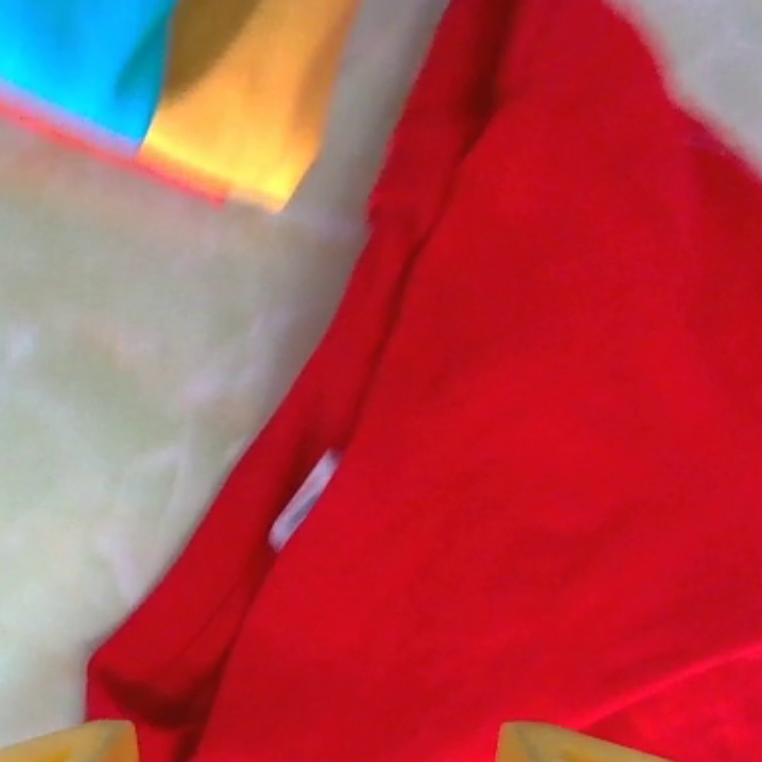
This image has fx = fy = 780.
1. how far ahead along the gripper direction is the small white label @ column 303, row 500
(Unit: millimeters)
103 millimeters
2. If the jaws kept going straight ahead, would they pass within 10 millimeters of the small white label @ column 303, row 500?
No
3. If I wanted my jaws lined up with the yellow-orange t-shirt @ column 247, row 92, how far would I slide sideways, in millimeters?
Left by 16 millimeters
4. Check the distance from my fingertips to the folded teal t-shirt @ column 8, row 32. (Unit: millimeters)
128 millimeters
5. Robot, how far forward along the gripper's axis is the yellow-orange t-shirt @ column 247, row 92 from your fingertips, in millimeters?
120 millimeters
